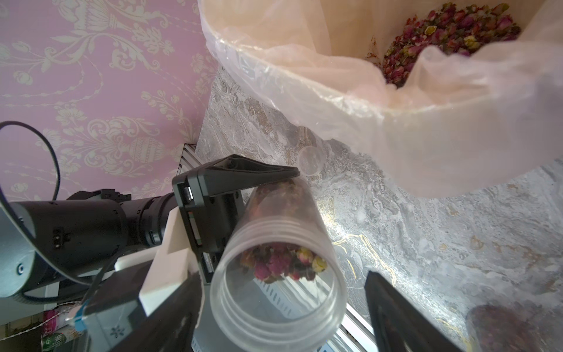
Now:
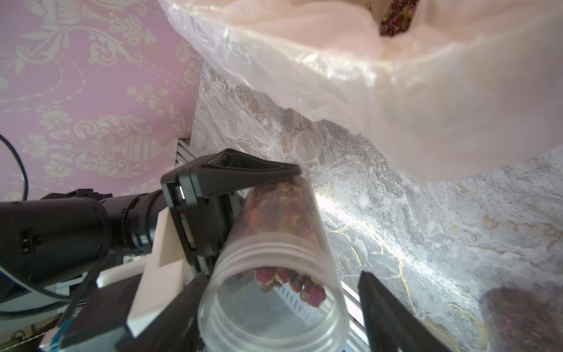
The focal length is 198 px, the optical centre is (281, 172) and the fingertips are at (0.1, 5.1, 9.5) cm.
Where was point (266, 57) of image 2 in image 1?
[298, 91]
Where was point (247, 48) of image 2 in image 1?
[283, 83]
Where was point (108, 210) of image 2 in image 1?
[126, 212]
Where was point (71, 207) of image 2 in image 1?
[95, 209]
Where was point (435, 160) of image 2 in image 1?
[424, 180]
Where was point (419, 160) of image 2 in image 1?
[412, 179]
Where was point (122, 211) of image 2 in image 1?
[137, 212]
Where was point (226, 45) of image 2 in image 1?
[265, 78]
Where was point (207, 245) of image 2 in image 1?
[212, 242]
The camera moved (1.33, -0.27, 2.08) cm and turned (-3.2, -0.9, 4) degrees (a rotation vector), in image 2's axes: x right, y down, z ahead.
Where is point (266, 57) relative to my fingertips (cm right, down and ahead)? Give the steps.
In image 1: (298, 91)
Lens distortion: small
Without the rotation = (298, 91) rotated by (3.2, 0.9, -4) degrees = (295, 77)
Parallax in x = 295 − 266 = 29 px
Pixels from centre = 295 − 281 = 14 px
Depth = (focal length × move right − pixels from centre × move ahead) ÷ parallax = (198 × 1.33 − 14 × 2.08) ÷ 29 = (263.34 − 29.12) ÷ 29 = 234.22 ÷ 29 = 8.1 cm
Right of the camera ≈ -0.6 cm
Down from the camera ≈ -4.4 cm
Offset = (right, down, depth) − fingertips = (-0.6, -4.4, 8.1) − (0.1, 5.1, 9.5) = (-0.7, -9.5, -1.4) cm
Would the fingertips close on that exact spot? no
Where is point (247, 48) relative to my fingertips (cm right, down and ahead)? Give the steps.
In image 1: (283, 83)
Lens distortion: small
Without the rotation = (283, 83) rotated by (3.2, 0.9, -4) degrees = (279, 69)
Parallax in x = 279 − 247 = 32 px
Pixels from centre = 279 − 281 = -2 px
Depth = (focal length × move right − pixels from centre × move ahead) ÷ parallax = (198 × 1.33 − (-2) × 2.08) ÷ 32 = (263.34 − (-4.16)) ÷ 32 = 267.5 ÷ 32 = 8.4 cm
Right of the camera ≈ -1.4 cm
Down from the camera ≈ -4.9 cm
Offset = (right, down, depth) − fingertips = (-1.4, -4.9, 8.4) − (0.1, 5.1, 9.5) = (-1.5, -10.0, -1.1) cm
Would the fingertips close on that exact spot? no
